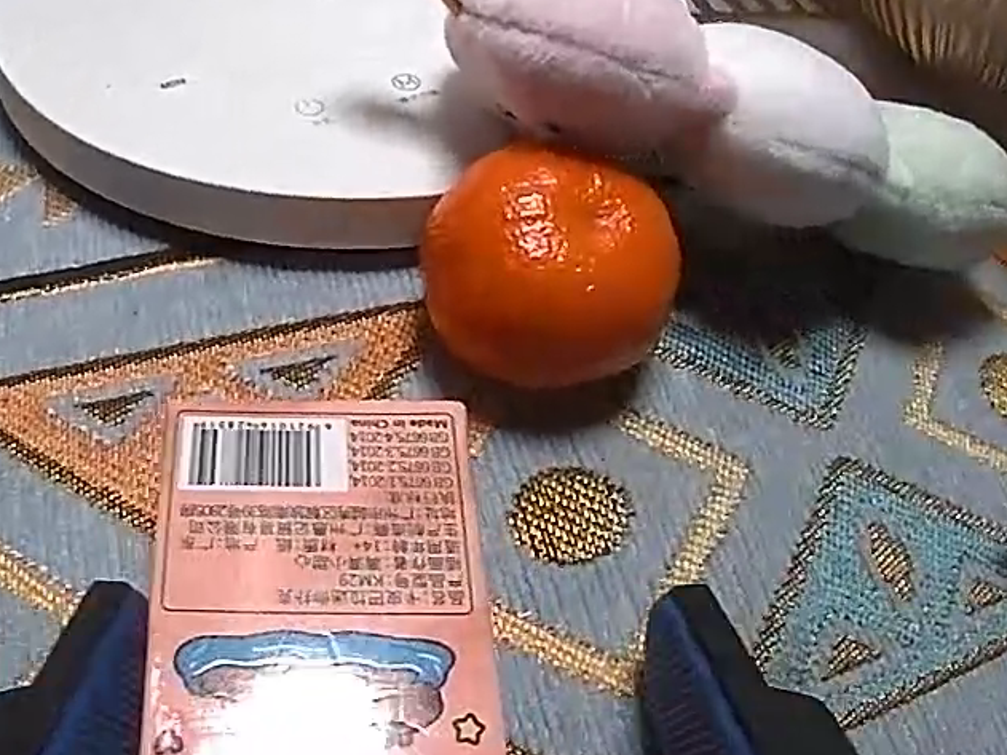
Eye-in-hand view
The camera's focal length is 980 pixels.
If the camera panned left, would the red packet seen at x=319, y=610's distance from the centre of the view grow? No
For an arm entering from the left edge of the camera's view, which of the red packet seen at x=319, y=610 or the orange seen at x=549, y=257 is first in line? The red packet
